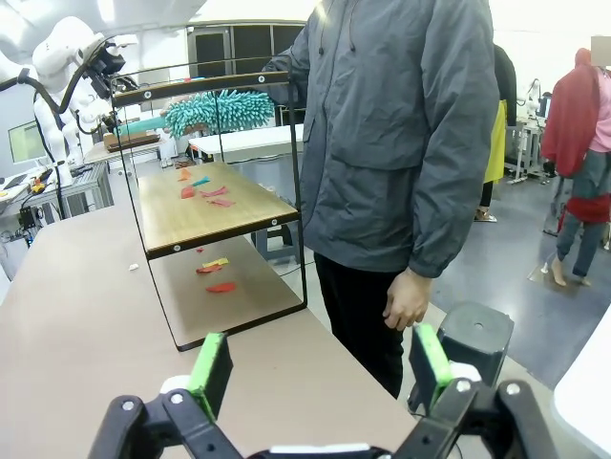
I'd like the distance from the camera to point [29, 136].
=> Somewhere near 7.5 feet.
What distance is point [532, 263] from the camera at?
=> I'd estimate 6.8 feet.
What depth would a depth sensor at the camera report for point [555, 95]?
=> Close to 4.9 feet.
Which sits in front relative to the camera, point [68, 262] or point [414, 32]?
=> Point [414, 32] is nearer the lens.
